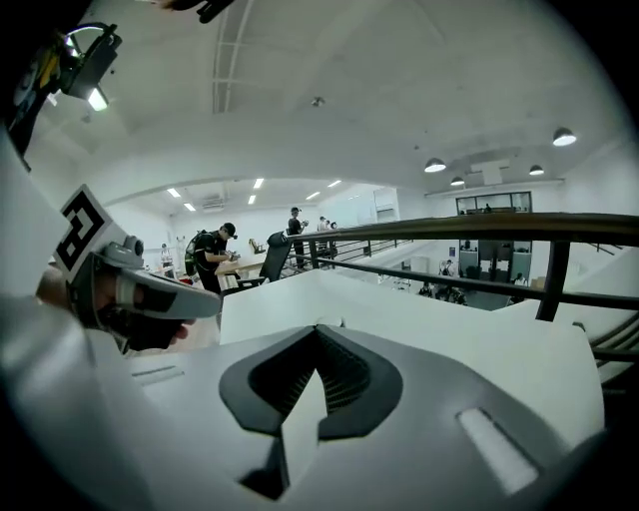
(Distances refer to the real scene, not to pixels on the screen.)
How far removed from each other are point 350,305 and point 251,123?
10.515 feet

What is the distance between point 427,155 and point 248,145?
15.879 feet

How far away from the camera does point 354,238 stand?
819 millimetres

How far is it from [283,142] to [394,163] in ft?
10.953

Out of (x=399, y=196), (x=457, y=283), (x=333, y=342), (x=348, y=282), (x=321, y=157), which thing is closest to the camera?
(x=333, y=342)

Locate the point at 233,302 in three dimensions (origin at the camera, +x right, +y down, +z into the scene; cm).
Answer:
(-40.1, 23.3, 63.9)

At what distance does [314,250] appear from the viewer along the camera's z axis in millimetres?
1290

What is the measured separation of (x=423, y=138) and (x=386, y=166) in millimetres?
1286

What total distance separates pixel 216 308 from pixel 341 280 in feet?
2.112

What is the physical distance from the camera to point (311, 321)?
17.23 inches

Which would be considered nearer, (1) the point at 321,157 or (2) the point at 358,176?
(1) the point at 321,157

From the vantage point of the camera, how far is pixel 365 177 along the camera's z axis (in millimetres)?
3543

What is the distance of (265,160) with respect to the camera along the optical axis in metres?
2.352

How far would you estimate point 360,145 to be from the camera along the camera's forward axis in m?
3.165

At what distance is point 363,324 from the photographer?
1.252 feet

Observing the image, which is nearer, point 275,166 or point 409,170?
point 275,166

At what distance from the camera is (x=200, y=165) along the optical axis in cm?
183.4

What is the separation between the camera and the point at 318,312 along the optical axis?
19.07 inches

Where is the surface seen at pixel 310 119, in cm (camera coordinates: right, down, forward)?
(-16.8, -275.8, 248.2)

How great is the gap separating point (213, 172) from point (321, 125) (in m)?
2.361

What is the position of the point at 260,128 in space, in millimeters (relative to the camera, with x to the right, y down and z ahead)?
(-1038, -2247, 2137)

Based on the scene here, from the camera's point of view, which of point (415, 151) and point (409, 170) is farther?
point (409, 170)

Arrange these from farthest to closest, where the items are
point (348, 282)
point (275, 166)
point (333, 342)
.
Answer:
point (275, 166) → point (348, 282) → point (333, 342)
